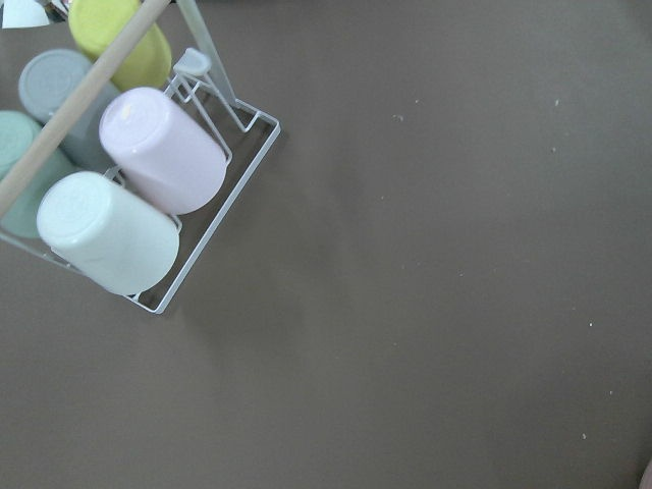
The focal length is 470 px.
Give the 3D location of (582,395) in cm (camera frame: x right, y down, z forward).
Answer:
(22.7, 13.2, 41.9)

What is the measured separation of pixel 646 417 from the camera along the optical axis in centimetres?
41.2

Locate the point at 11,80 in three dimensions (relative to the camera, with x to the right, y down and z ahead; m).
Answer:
(-0.359, -0.190, 0.537)

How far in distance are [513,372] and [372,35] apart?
38.3 cm

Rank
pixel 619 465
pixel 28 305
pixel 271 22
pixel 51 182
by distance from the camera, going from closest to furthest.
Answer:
1. pixel 51 182
2. pixel 619 465
3. pixel 28 305
4. pixel 271 22

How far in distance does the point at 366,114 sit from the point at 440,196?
119 millimetres

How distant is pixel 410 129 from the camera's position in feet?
1.629

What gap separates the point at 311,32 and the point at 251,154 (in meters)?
0.163

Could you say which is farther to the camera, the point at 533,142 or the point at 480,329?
the point at 533,142

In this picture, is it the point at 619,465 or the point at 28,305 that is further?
the point at 28,305

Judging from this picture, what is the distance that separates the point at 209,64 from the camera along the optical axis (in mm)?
345

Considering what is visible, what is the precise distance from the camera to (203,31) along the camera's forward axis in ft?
1.276

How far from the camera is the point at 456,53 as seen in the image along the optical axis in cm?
51.9

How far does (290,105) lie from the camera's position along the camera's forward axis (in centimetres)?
51.1

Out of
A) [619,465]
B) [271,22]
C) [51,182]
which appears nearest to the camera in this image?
[51,182]

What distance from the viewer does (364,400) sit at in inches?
16.77

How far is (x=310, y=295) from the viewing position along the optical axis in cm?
45.4

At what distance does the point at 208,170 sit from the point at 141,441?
25.1cm

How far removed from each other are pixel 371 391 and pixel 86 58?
14.15 inches

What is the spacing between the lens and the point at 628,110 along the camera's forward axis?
0.491 meters

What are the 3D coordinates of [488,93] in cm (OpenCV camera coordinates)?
(17.2, -16.4, 50.4)

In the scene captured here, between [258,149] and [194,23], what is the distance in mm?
143

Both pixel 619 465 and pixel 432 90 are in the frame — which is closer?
pixel 619 465
